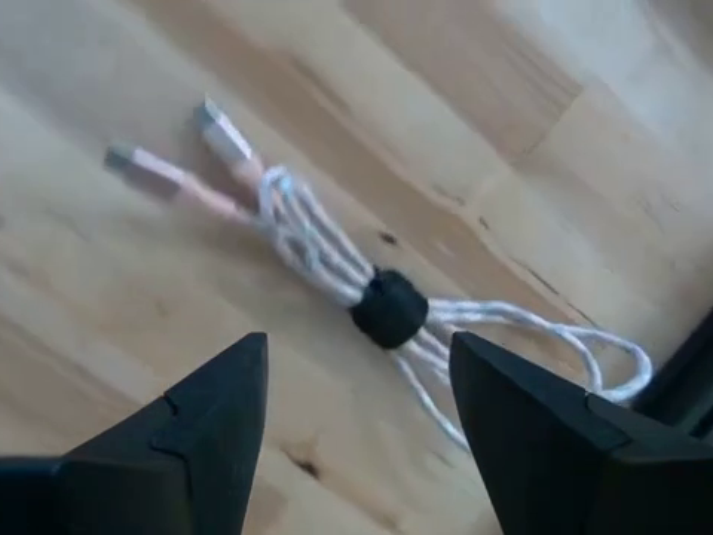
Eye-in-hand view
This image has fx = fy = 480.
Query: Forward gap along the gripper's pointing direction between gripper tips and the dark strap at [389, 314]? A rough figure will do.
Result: 4 centimetres
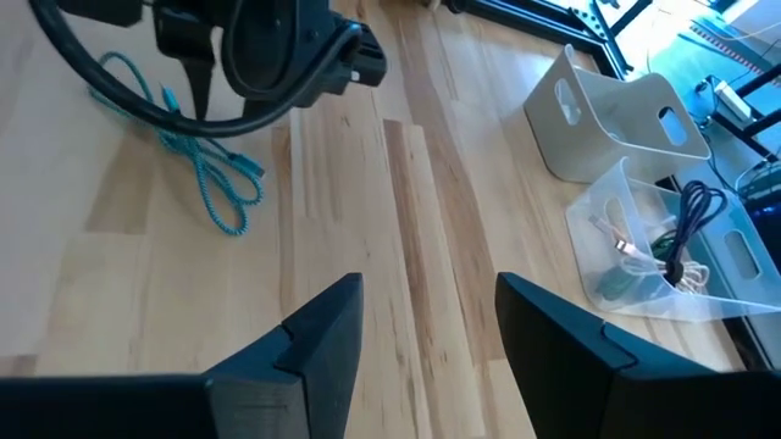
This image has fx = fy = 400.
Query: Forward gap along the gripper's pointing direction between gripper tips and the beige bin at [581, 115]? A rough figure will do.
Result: 32 centimetres
